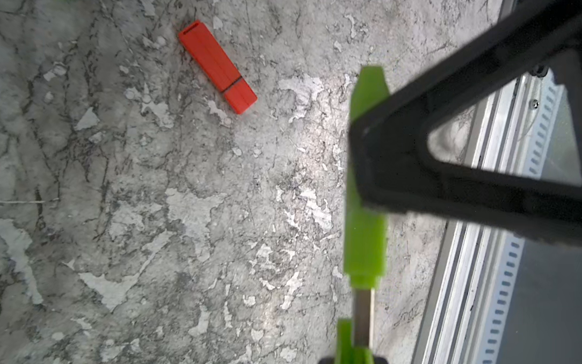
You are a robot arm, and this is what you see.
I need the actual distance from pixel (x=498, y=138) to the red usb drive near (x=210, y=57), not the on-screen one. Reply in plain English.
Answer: Straight line: 0.301m.
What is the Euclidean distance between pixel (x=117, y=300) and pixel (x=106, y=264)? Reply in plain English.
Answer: I'd say 0.021m.
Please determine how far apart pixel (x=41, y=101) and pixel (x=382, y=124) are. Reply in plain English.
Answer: Estimated: 0.197m.
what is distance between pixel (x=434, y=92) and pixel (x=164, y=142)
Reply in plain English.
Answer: It comes to 0.190m.
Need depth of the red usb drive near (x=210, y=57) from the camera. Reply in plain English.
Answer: Depth: 0.225m.
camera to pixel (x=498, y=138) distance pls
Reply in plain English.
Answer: 0.356m.
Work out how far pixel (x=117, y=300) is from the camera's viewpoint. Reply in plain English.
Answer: Its depth is about 0.227m.
